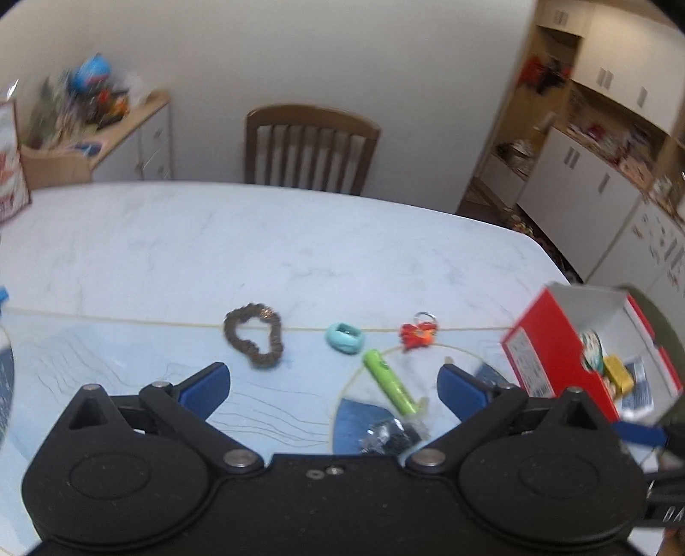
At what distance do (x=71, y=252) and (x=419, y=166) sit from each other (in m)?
1.266

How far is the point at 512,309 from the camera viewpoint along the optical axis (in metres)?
0.448

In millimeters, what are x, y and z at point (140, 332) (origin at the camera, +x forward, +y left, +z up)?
(293, 209, -44)

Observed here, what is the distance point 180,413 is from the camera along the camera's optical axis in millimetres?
76

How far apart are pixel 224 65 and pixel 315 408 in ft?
3.579

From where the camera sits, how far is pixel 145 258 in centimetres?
36.6

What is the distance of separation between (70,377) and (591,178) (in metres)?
2.631

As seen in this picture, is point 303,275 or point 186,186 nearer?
point 303,275

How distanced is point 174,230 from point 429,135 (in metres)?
1.104

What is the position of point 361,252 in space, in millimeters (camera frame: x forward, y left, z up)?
(461, -37, 57)

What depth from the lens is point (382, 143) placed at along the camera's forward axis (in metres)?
1.159

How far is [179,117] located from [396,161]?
871 mm

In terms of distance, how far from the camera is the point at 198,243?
16.03 inches

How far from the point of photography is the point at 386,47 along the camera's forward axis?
0.867 metres

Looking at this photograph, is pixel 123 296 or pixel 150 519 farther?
pixel 123 296

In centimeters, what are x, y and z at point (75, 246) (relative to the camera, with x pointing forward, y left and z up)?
(35.1, 38.4, 6.6)

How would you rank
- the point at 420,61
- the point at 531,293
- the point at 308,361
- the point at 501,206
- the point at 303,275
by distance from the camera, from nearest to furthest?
1. the point at 308,361
2. the point at 303,275
3. the point at 531,293
4. the point at 420,61
5. the point at 501,206

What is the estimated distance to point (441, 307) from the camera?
41.7 cm

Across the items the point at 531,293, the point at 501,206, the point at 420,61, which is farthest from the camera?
the point at 501,206

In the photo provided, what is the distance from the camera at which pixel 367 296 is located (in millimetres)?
402

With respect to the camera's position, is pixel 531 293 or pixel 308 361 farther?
pixel 531 293

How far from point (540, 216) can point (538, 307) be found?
2383 millimetres

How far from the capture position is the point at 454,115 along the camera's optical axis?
1.089 meters
